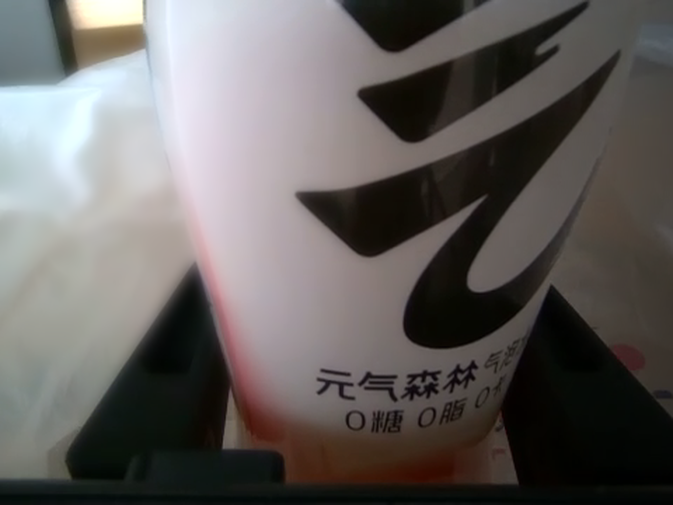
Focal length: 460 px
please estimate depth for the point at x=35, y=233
The point at x=35, y=233 appears at a camera distance of 11.8 cm.

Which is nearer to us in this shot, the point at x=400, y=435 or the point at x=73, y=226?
When the point at x=400, y=435 and the point at x=73, y=226 are compared by distance to the camera, the closer is the point at x=400, y=435.

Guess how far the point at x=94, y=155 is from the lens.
From the viewpoint of this photo, the point at x=94, y=155 is 11.9 cm away.

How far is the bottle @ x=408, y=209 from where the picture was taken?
In camera coordinates, the bottle @ x=408, y=209 has a depth of 5.3 cm.

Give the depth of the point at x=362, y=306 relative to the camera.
Relative to the camera, the point at x=362, y=306 sits at a depth of 6.0 cm.

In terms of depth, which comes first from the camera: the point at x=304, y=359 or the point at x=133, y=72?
Of the point at x=304, y=359 and the point at x=133, y=72, the camera is closer to the point at x=304, y=359.

